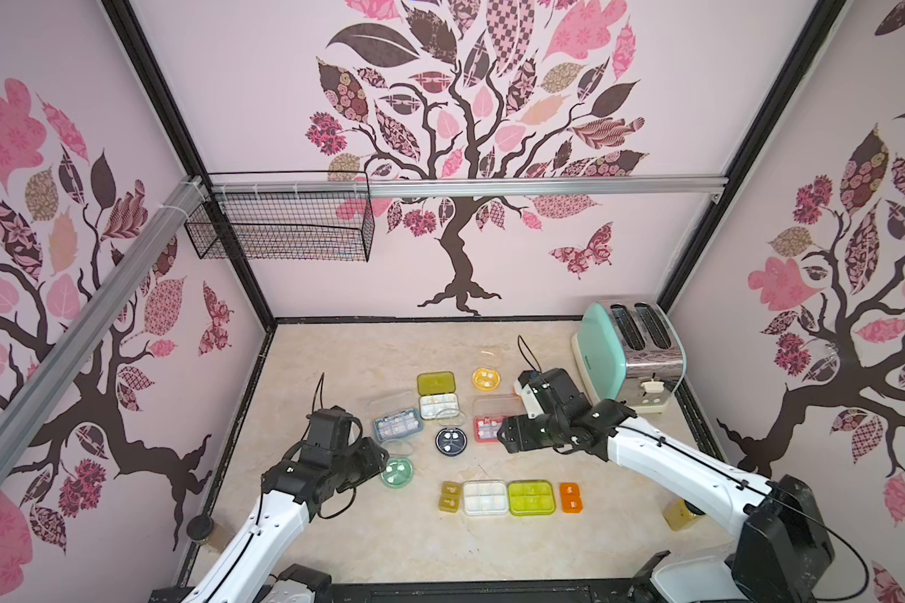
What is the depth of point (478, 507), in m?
0.87
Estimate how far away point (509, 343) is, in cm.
117.6
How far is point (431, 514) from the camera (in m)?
0.87
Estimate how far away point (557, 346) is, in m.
1.18
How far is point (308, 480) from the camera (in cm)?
55.5
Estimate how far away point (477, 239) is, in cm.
109.1
